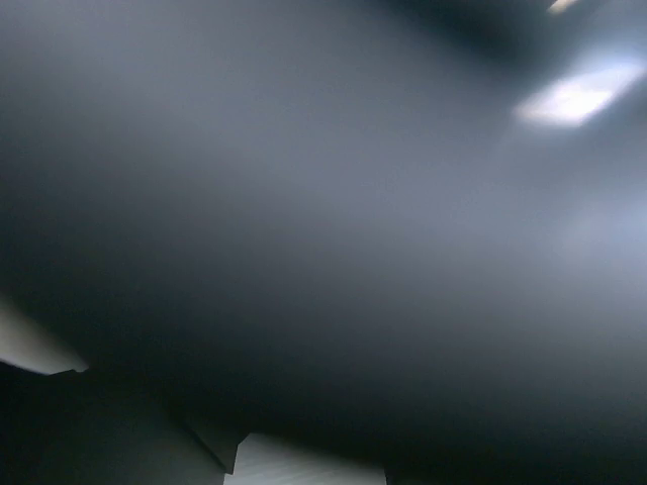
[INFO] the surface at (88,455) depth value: 5 centimetres
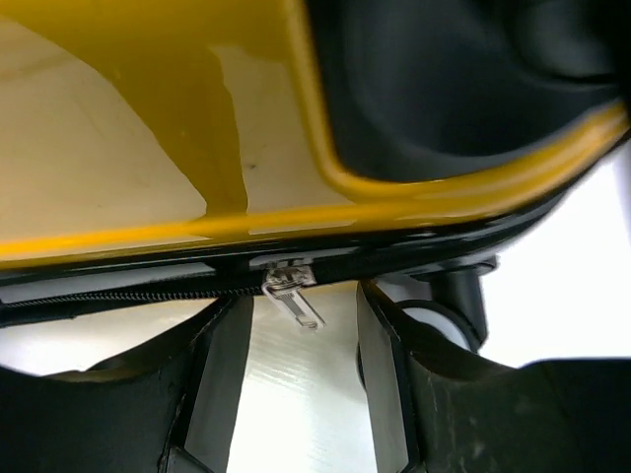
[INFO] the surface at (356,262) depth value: 11 centimetres
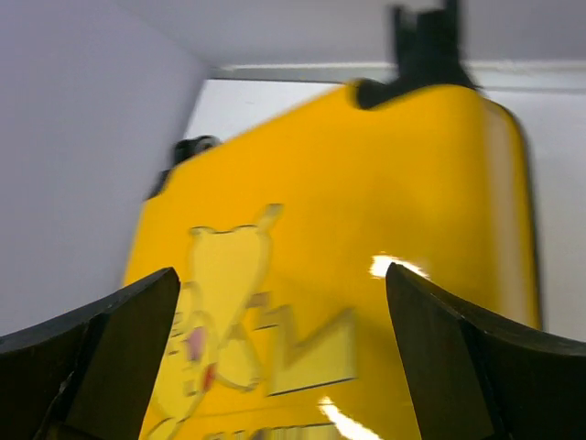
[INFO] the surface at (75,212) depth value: 71 centimetres
